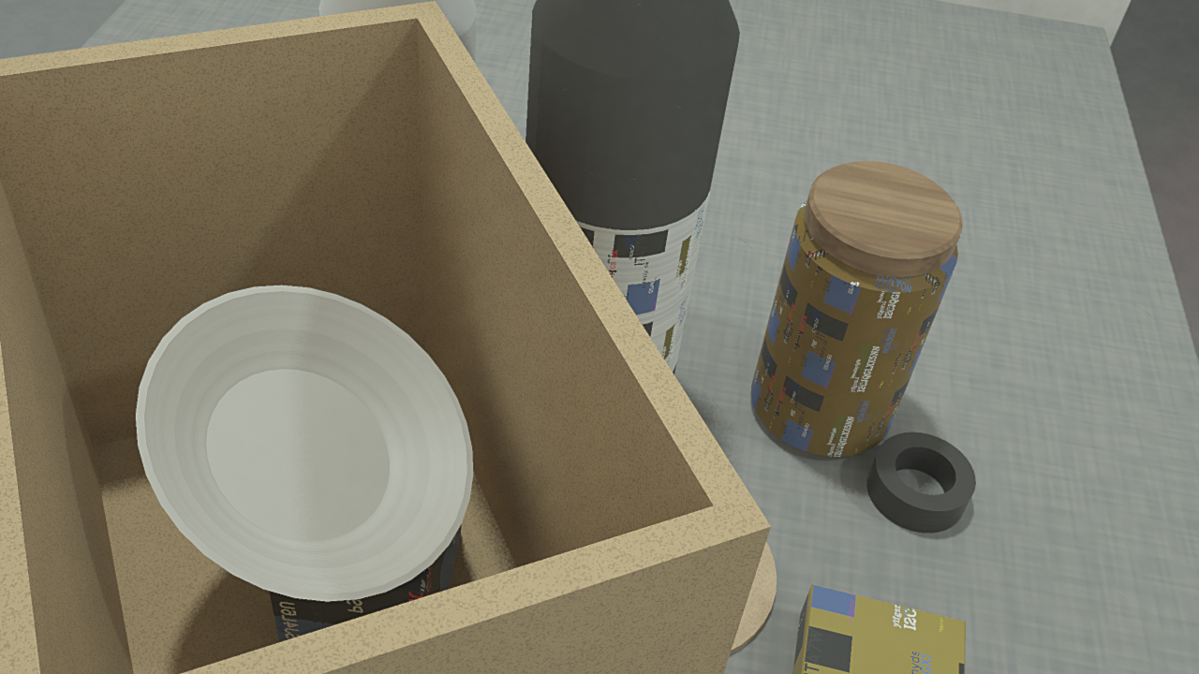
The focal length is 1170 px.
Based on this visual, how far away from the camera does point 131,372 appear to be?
1.878 feet

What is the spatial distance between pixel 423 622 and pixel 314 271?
0.31 metres

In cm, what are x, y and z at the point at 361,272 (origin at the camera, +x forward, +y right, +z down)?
(58.9, -12.0, -3.2)

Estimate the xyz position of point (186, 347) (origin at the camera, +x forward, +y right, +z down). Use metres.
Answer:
(0.465, -0.164, 0.004)

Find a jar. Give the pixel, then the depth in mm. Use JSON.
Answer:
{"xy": [854, 305], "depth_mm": 555}

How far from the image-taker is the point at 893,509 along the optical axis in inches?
23.79

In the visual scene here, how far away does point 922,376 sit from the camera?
2.257 feet

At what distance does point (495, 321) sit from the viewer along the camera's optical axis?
500 millimetres

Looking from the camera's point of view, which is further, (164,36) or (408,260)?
(164,36)

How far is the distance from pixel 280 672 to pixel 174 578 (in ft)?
0.95

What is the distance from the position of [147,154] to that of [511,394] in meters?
0.18

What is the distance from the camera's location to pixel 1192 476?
651mm

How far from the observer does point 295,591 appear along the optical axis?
0.43m

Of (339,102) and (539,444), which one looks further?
(339,102)

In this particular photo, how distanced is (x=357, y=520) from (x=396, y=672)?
0.626 ft

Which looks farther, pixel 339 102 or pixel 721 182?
pixel 721 182

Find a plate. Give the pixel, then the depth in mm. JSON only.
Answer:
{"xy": [304, 443], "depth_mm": 488}

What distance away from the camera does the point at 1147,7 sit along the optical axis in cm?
298.0

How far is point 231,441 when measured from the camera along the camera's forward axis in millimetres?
470
